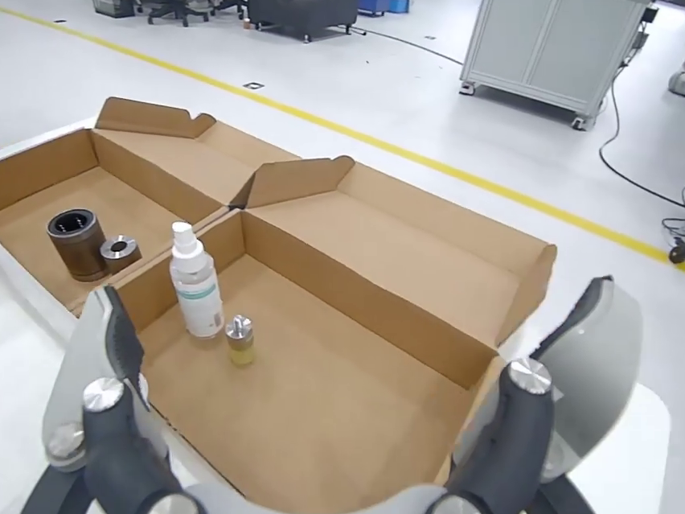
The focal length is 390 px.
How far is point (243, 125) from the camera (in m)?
2.063
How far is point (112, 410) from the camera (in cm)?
7.9
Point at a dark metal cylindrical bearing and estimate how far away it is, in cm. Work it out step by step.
Pixel: (75, 233)
Edges: (60, 256), (103, 233)
Span in pixels = √((103 - 60)² + (256 - 233)²) = 49 px
Actual span ≈ 4.9 cm
Depth = focal length × actual span / span in pixels = 390 × 4.9 / 49 = 39.0 cm
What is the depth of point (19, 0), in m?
4.004
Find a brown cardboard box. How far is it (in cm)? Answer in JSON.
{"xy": [150, 166], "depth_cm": 51.7}
